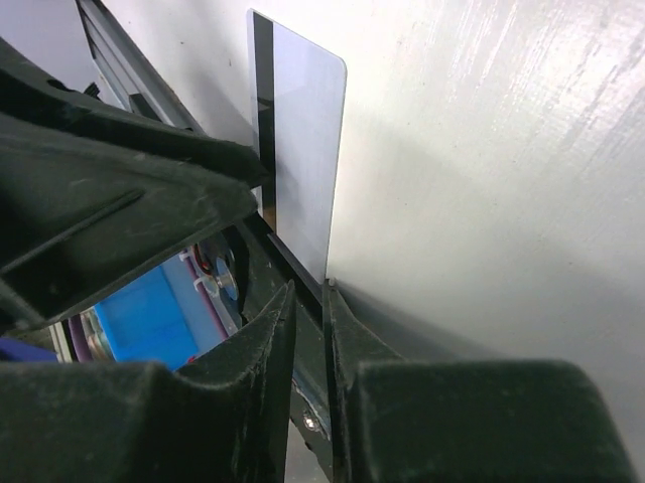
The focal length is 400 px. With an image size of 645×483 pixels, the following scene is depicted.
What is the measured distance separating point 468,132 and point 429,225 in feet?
0.083

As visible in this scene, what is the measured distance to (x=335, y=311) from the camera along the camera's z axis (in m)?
0.117

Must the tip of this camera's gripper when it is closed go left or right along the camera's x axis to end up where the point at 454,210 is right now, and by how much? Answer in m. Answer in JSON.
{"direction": "right", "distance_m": 0.035}

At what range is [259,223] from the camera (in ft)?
0.703

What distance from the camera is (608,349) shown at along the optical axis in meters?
0.069

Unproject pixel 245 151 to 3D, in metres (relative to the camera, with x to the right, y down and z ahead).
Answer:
(-0.031, -0.036, 0.154)

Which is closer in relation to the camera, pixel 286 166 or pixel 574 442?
pixel 574 442

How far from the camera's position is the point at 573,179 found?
6.4cm

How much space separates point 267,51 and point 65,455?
0.418 ft

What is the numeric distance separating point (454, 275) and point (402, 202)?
22 mm

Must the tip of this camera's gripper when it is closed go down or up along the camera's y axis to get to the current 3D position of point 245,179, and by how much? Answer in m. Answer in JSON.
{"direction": "up", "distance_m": 0.045}

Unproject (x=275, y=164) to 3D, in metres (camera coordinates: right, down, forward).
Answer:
(-0.019, -0.031, 0.154)

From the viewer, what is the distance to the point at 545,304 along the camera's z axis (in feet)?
0.250

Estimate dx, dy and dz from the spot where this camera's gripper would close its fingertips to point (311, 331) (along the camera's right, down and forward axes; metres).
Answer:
(0.000, 0.022, 0.040)

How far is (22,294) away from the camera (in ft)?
0.411

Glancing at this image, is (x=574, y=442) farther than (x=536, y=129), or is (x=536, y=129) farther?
(x=536, y=129)

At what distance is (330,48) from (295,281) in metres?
0.115

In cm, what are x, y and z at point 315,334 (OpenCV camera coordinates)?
(-0.4, 4.3, 18.5)

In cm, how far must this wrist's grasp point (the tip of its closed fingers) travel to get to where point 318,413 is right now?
9.9

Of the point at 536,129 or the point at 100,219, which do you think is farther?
the point at 100,219

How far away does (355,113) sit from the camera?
4.07 inches

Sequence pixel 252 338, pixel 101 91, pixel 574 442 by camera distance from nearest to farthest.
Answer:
pixel 574 442, pixel 252 338, pixel 101 91

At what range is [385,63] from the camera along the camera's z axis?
0.291 feet

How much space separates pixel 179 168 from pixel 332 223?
0.053 metres

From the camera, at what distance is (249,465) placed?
0.067 meters

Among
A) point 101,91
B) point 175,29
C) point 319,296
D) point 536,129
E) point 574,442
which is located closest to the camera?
point 574,442

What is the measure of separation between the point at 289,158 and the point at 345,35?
5.4 centimetres
